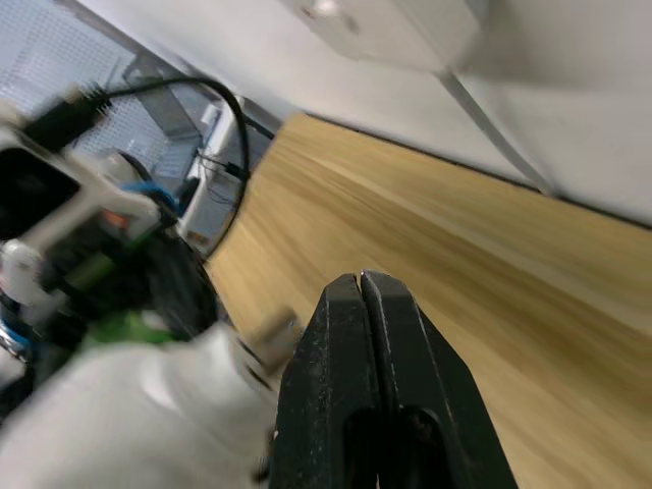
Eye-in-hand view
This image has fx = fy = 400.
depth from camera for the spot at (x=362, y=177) Around 452 millimetres
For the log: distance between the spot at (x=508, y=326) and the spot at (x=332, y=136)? Around 358 millimetres
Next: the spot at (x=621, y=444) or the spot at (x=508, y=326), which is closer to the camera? The spot at (x=621, y=444)
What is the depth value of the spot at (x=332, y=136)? Around 539 millimetres
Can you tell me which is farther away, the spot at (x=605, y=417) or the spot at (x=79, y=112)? The spot at (x=605, y=417)
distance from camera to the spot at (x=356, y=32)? Around 159 millimetres
